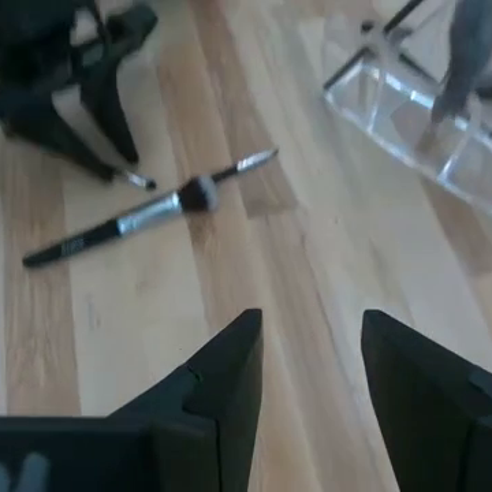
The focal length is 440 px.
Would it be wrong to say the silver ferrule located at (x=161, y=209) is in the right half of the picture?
yes
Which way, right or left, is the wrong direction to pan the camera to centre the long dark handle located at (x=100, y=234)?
right
